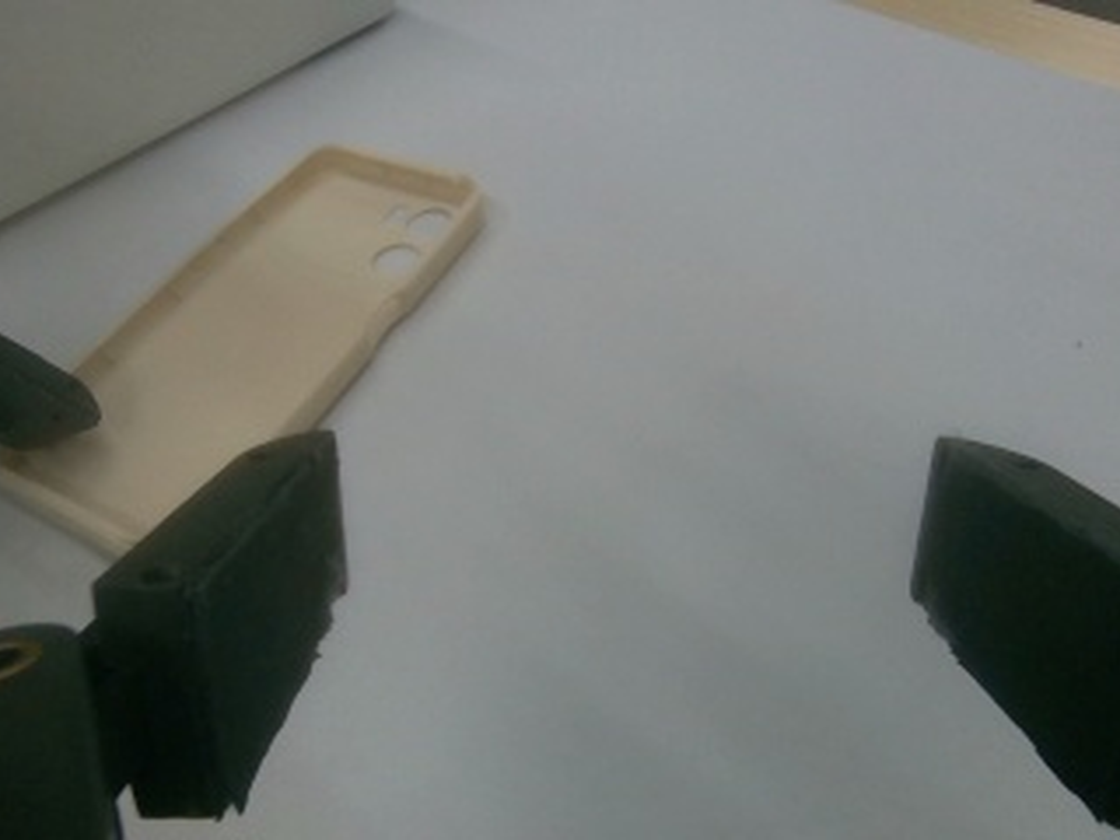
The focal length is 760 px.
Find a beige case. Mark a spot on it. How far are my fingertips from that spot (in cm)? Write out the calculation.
Where the fingertips would meet: pixel (618, 465), depth ~ 11.2 cm
Beige case: pixel (222, 372), depth ~ 24.4 cm
Forward = object depth - fingertip depth = 24.4 - 11.2 = 13.2 cm
Right of the fingertips ~ -11.7 cm
Down from the fingertips ~ -2.2 cm
Distance = sqrt(forward**2 + right**2 + down**2) = sqrt(13.2**2 + (-11.7)**2 + (-2.2)**2) = 17.8 cm
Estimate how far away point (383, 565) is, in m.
0.20
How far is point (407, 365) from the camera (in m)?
0.24
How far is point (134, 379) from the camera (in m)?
0.24
